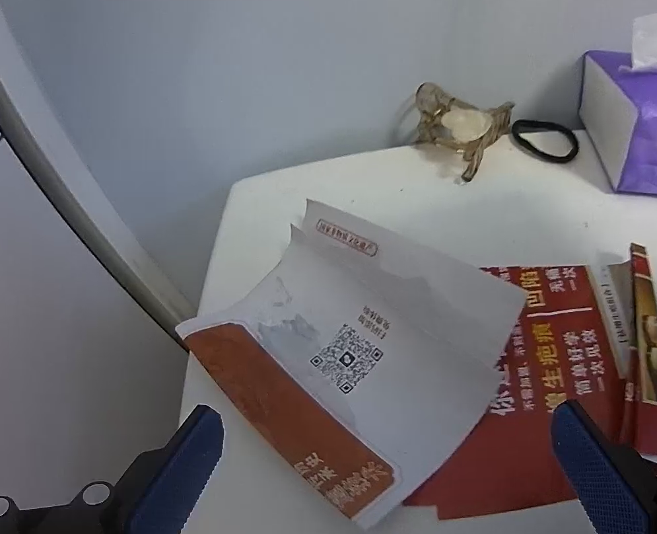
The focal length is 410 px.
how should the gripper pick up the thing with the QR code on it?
pinch an edge gently, it tears easily
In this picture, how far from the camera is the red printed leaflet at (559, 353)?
15.8 centimeters
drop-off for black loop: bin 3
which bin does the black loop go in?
bin 3
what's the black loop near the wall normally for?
It looks like a hair tie, used for holding hair back.
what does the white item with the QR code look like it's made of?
thin paper
